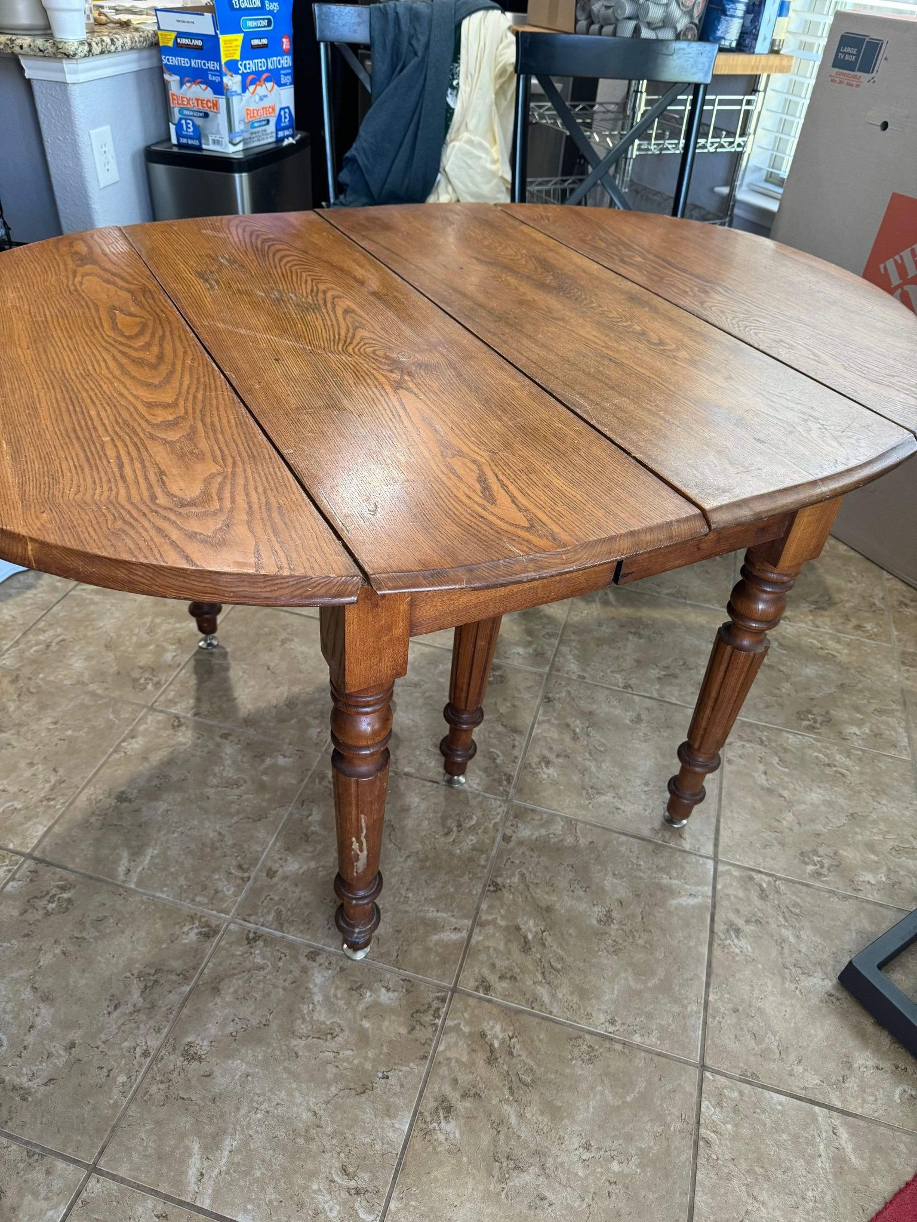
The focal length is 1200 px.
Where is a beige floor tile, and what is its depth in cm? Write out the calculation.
Pixel: (181, 810)
Opposite edges: (42, 854), (313, 764)
Apparent span = √((313 − 42)² + (854 − 764)²) = 286 px
Real span ≈ 47.9 cm
Depth = focal length × real span / apparent span = 1200 × 47.9 / 286 = 201.0 cm
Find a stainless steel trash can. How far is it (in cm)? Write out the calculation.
Pixel: (229, 180)
Opposite edges: (149, 184), (311, 176)
Apparent span = √((311 − 149)² + (184 − 176)²) = 162 px
Real span ≈ 39.1 cm
Depth = focal length × real span / apparent span = 1200 × 39.1 / 162 = 289.6 cm
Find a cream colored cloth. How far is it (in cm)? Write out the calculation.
Pixel: (480, 116)
Opposite edges: (468, 201), (493, 9)
Apparent span = √((493 − 468)² + (201 − 9)²) = 194 px
Real span ≈ 47.8 cm
Depth = focal length × real span / apparent span = 1200 × 47.8 / 194 = 295.7 cm
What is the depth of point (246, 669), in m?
2.305
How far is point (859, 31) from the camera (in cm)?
249.5
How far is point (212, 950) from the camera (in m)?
1.809
